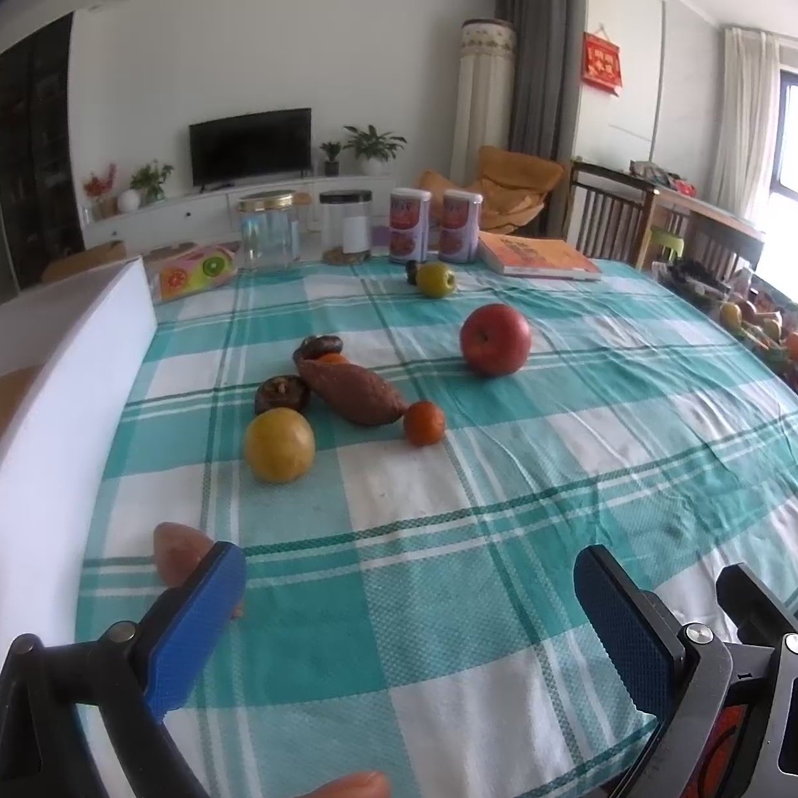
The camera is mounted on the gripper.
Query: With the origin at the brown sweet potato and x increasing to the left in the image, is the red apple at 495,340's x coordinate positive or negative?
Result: Negative.
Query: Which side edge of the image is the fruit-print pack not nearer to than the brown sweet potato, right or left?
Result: Right.
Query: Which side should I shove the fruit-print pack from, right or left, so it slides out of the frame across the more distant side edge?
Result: Left.
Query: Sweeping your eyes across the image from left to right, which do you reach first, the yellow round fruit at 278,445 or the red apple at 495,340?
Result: The yellow round fruit.
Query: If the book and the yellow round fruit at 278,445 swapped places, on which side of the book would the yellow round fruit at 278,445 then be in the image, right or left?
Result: Right.
